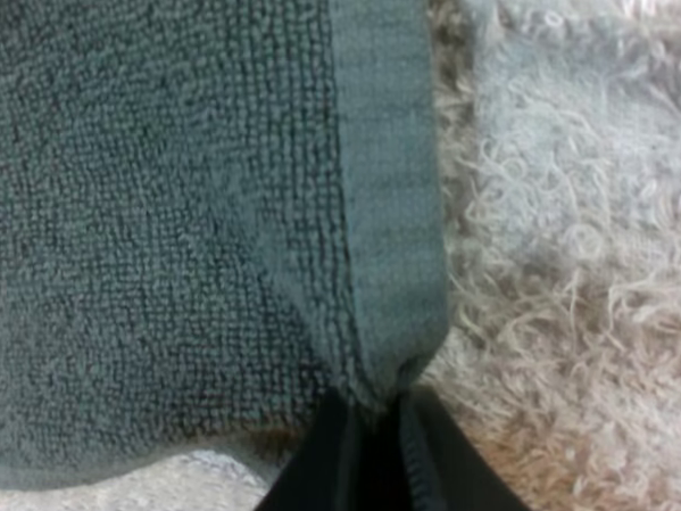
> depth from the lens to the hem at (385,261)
112 mm
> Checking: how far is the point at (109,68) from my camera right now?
125 mm
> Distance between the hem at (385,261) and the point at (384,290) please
5 mm
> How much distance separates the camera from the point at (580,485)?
123 mm
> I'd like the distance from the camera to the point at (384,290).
112 mm
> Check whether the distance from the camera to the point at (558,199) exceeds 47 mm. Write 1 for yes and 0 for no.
1
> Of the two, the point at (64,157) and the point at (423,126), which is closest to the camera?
the point at (423,126)
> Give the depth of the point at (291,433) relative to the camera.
128 mm
